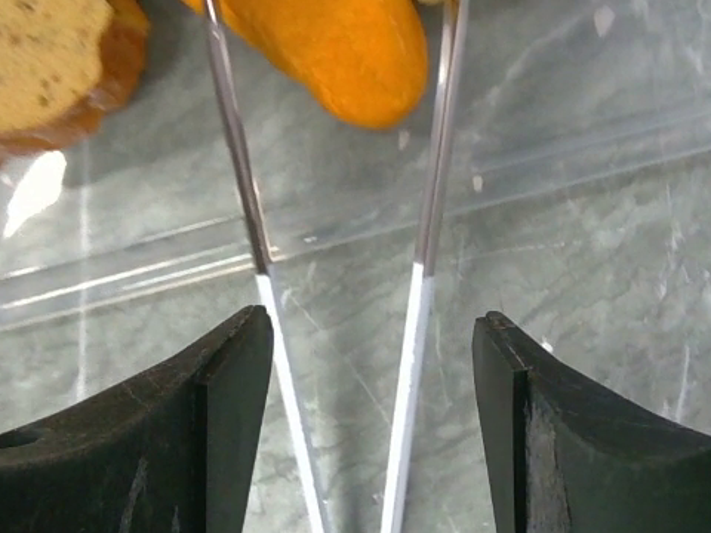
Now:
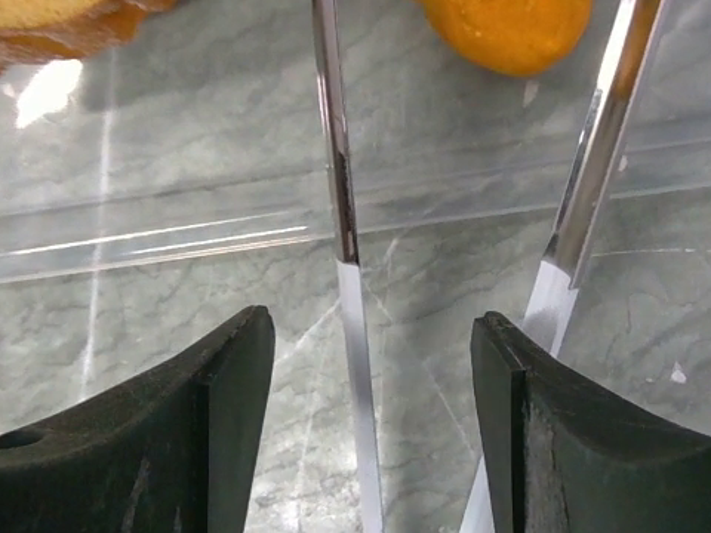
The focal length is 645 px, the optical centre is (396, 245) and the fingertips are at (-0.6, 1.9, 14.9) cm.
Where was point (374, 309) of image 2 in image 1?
[302, 320]
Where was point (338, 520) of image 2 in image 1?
[292, 497]
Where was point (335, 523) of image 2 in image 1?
[290, 500]
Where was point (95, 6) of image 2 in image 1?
[66, 111]
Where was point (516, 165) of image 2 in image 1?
[399, 194]
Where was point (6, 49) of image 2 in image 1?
[4, 148]
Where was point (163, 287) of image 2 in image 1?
[137, 321]
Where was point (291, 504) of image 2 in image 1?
[253, 488]
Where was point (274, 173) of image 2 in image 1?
[216, 221]
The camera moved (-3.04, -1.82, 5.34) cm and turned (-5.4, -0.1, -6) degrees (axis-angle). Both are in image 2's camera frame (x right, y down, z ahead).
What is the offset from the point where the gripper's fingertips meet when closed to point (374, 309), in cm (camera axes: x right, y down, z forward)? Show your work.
Same point in image 1: (302, 320)
Lens distortion: small
Without the rotation = (302, 320) rotated by (5.4, 0.1, 6) degrees = (300, 249)
Shift in x = 300 - 374 = -74 px
Pixels from centre = 300 - 396 = -96 px
Depth = (focal length * move right - pixels from centre * move ahead) / shift = (645 * (-3.04) - (-96) * 5.34) / (-74) = (-1960.8 - (-512.64)) / (-74) = -1448.16 / (-74) = 19.6 cm
Right of the camera = (x - centre x) * depth / focal length = (374 - 396) * 19.6 / 645 = -0.7 cm
Down from the camera = (y - centre y) * depth / focal length = (309 - 245) * 19.6 / 645 = 1.9 cm
Offset = (right, down, depth) - fingertips = (-0.7, 1.9, 19.6) - (-0.6, 1.9, 14.9) = (-0.1, 0.0, 4.7) cm
Is that point where the fingertips would close? no
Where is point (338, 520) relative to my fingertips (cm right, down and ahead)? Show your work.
Same point in image 1: (292, 497)
Lens distortion: small
Without the rotation = (292, 497) rotated by (5.4, 0.1, 6) degrees = (274, 418)
Shift in y = 418 - 520 = -102 px
Pixels from centre = 418 - 245 = 173 px
Depth = (focal length * move down - pixels from centre * move ahead) / shift = (645 * (-1.82) - 173 * 5.34) / (-102) = (-1173.9 - 923.82) / (-102) = -2097.72 / (-102) = 20.6 cm
Right of the camera = (x - centre x) * depth / focal length = (338 - 396) * 20.6 / 645 = -1.9 cm
Down from the camera = (y - centre y) * depth / focal length = (520 - 245) * 20.6 / 645 = 8.8 cm
Offset = (right, down, depth) - fingertips = (-1.9, 8.8, 20.6) - (-0.6, 1.9, 14.9) = (-1.3, 6.9, 5.7) cm
Is that point where the fingertips would close? no
